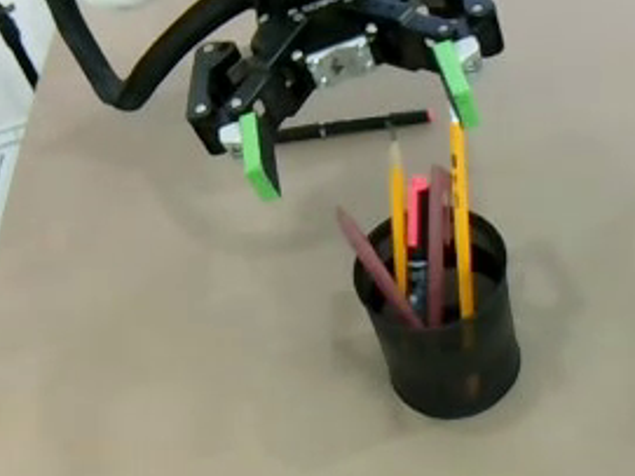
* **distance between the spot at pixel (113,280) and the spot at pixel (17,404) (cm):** 11.8
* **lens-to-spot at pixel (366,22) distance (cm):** 40.3
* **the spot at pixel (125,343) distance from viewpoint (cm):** 59.6
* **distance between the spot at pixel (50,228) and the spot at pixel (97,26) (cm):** 29.4
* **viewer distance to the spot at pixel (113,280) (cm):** 63.8
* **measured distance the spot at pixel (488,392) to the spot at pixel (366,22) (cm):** 22.1
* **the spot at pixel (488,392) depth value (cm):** 47.8
